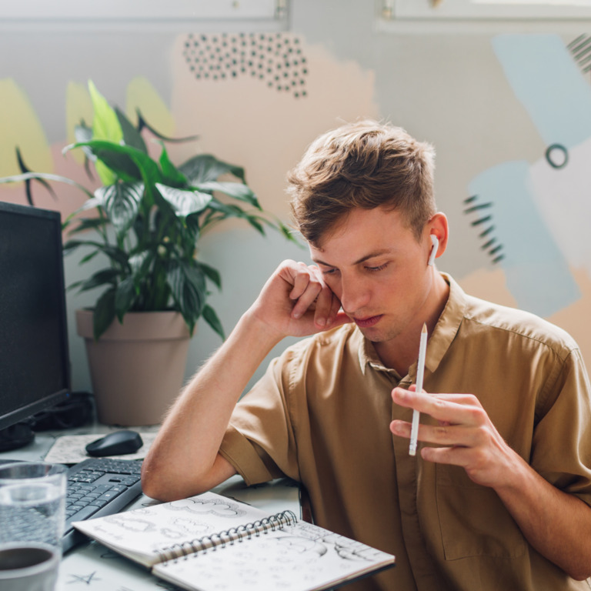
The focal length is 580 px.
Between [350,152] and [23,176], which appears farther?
[23,176]

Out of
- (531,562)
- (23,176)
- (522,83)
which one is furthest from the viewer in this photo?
(522,83)

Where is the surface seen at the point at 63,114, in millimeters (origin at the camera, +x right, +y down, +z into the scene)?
(-724, -566, 1800)

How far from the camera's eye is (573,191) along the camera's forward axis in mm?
1780

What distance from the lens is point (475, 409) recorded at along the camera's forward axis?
2.58 ft

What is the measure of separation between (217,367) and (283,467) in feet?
0.73

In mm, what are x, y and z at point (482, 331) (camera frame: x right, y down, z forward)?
(344, 66, 1059)

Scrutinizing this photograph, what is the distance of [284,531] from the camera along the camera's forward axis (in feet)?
2.63

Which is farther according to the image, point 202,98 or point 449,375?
point 202,98

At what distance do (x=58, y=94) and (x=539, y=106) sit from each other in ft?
4.88

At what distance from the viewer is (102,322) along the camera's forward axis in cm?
150

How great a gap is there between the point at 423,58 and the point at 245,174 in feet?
2.14

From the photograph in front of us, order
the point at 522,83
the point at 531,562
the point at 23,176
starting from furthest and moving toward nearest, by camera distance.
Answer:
1. the point at 522,83
2. the point at 23,176
3. the point at 531,562

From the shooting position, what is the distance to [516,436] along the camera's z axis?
99 cm

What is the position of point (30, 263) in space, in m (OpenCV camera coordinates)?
(-0.52, -0.06, 1.14)

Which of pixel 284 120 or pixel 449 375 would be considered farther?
pixel 284 120

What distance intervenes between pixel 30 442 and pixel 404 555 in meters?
0.87

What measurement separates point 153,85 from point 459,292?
47.2 inches

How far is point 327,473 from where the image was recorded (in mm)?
1118

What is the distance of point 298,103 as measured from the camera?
1.79m

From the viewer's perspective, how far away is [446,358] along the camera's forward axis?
105 centimetres

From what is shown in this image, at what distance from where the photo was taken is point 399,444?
105 cm

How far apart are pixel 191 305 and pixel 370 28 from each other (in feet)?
3.33
